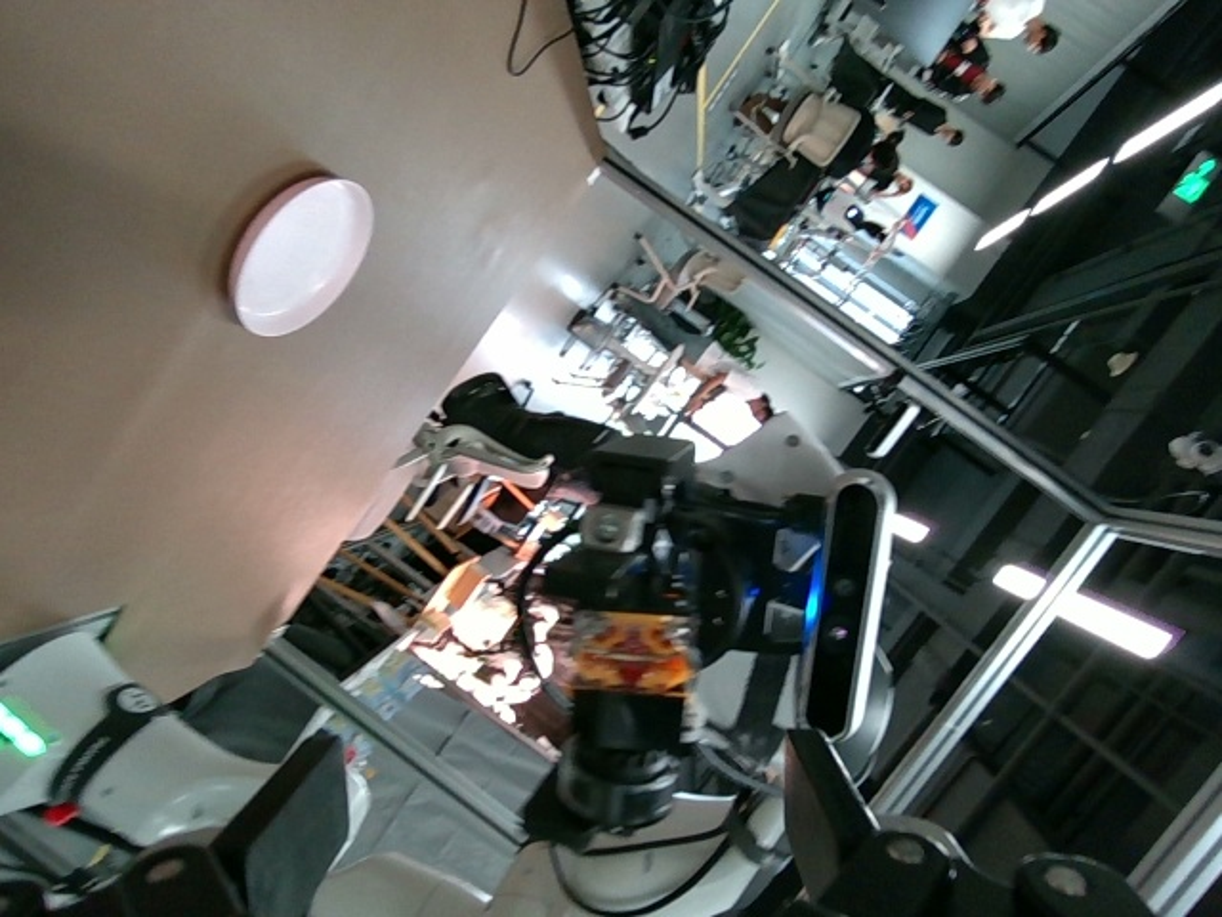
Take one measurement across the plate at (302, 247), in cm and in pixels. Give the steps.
Real size ≈ 18.7 cm
Opposite edges: (237, 316), (364, 189)
Size in pixels = sqrt((364 - 237)^2 + (316 - 189)^2) = 180 px
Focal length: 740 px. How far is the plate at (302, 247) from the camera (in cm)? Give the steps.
Depth = focal length * real size / size in pixels = 740 * 18.7 / 180 = 76.9 cm
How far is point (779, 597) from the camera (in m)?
0.317
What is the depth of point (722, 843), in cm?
38.4
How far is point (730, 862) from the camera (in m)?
0.384
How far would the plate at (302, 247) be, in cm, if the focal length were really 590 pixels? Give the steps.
Depth = focal length * real size / size in pixels = 590 * 18.7 / 180 = 61.3 cm
